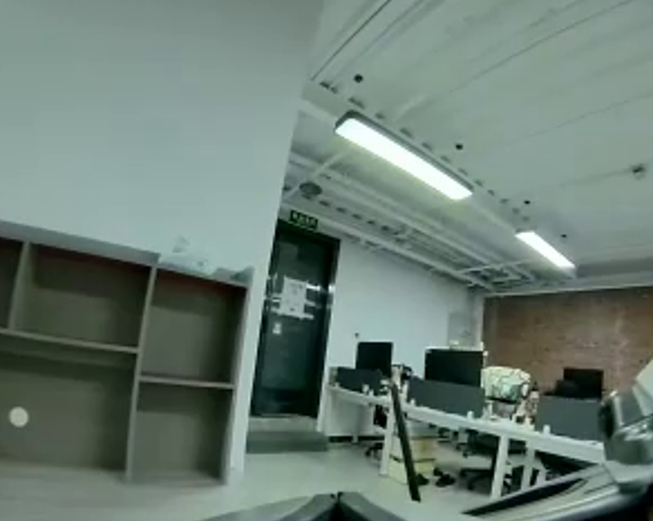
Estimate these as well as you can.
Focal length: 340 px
what depth is the spot at (x=477, y=390) at
about 233 cm
Using depth, how far is the spot at (x=526, y=302) from the spot at (x=231, y=296)?
about 545 cm
Next, the distance between the spot at (x=477, y=390) and the spot at (x=461, y=481).
about 134 cm
How far away does the spot at (x=45, y=361) sit from the point where this was shot?
about 70 cm
Could you check if the spot at (x=526, y=302) is closer to the camera than 300 cm? (Y/N)
N
Tell me how far it is between the spot at (x=45, y=361) and the spot at (x=537, y=166).
about 344 cm
How far from the camera would you say the spot at (x=461, y=481) is?
about 281 cm
the camera and the spot at (x=537, y=166) more than 170 cm apart? (Y/N)
Y
